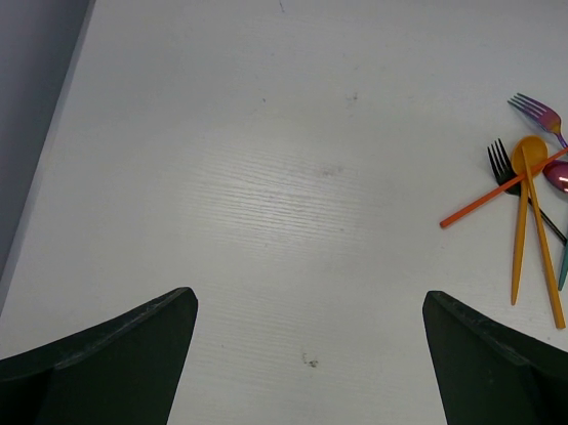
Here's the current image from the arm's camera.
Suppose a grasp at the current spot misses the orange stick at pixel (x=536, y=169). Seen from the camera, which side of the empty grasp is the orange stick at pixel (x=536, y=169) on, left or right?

right

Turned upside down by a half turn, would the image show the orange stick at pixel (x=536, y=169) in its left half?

yes

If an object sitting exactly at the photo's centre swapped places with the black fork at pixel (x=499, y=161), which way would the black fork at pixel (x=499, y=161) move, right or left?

left

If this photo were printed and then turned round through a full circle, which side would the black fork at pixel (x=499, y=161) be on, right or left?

right

